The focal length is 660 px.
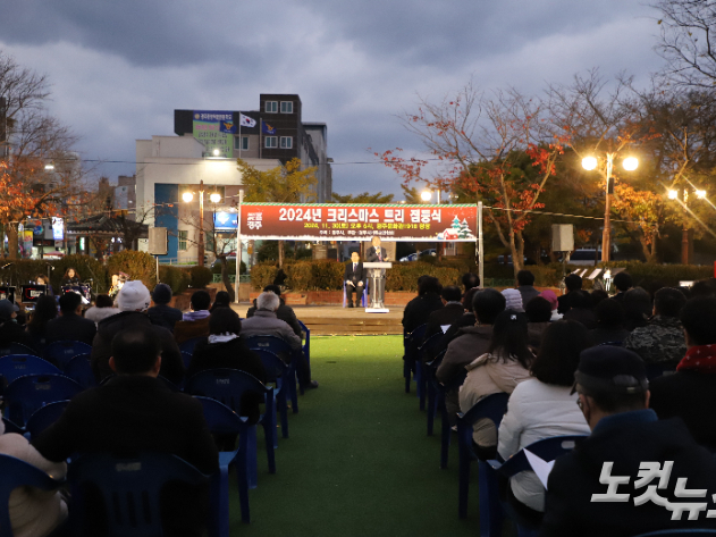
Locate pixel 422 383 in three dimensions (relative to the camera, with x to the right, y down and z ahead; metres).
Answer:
(0.65, 1.15, 6.66)

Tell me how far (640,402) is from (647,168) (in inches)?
1149

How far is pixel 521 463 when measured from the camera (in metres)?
2.48

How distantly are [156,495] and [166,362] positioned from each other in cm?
200

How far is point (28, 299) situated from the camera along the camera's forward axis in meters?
14.3

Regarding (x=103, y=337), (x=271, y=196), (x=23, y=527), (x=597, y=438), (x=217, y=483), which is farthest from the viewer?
(x=271, y=196)

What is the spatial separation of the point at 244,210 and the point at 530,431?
585 inches

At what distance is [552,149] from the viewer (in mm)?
26132

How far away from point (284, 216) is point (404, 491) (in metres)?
13.1

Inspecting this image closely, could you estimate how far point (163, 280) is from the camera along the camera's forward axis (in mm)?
19947

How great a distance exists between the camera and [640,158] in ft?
91.0

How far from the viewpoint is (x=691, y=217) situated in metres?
26.7

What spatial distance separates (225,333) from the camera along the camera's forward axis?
471cm

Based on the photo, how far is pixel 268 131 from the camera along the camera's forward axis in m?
63.6

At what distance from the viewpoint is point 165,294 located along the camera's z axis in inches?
258

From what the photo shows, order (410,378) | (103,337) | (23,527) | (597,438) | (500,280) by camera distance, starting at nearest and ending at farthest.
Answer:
1. (597,438)
2. (23,527)
3. (103,337)
4. (410,378)
5. (500,280)

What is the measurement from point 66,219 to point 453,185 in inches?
753

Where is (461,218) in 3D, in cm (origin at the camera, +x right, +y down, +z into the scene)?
(261, -126, 1674)

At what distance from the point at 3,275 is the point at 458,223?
13326 millimetres

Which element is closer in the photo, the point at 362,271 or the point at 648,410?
the point at 648,410

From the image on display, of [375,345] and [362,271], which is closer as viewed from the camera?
[375,345]

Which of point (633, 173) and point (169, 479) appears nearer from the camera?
point (169, 479)

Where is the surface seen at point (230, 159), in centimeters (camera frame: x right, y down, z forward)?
(-937, -803, 4900)
